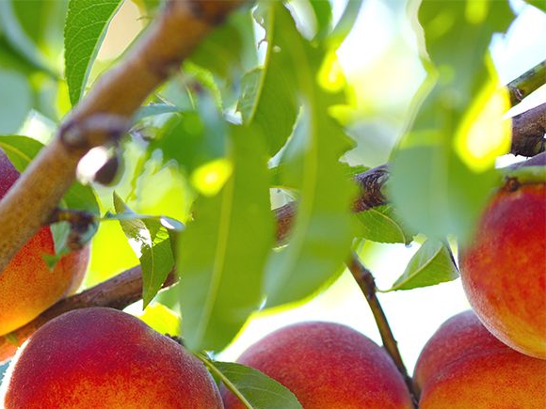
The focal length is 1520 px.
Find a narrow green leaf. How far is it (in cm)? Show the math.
Pixel: (313, 188)
Opposite edges: (307, 295), (320, 47)
Size in pixels = √((320 - 307)² + (295 - 47)²) = 248 px
Real size ≈ 6.3 cm
Distance = focal length · real size / size in pixels = 1520 · 6.3 / 248 = 38.6 cm
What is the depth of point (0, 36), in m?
0.445
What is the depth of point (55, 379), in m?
0.501
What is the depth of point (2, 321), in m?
0.528
